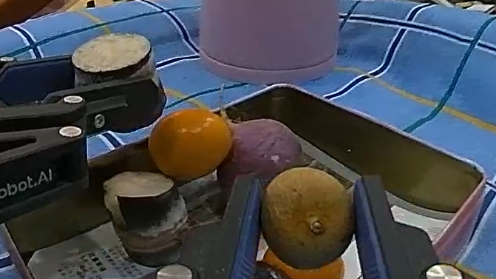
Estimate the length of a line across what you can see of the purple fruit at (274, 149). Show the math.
Actual size ≈ 3.8 cm
Endpoints: (233, 148), (303, 151)
Size in pixels = √((303 - 233)² + (151 - 148)²) = 70 px
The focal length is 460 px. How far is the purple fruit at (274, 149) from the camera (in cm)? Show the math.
Depth = focal length × actual size / size in pixels = 460 × 3.8 / 70 = 25.0 cm
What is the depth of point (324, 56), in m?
0.429
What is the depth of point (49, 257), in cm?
19.2
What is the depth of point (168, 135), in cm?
21.4
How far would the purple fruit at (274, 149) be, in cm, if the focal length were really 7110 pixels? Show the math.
Depth = focal length × actual size / size in pixels = 7110 × 3.8 / 70 = 386.0 cm
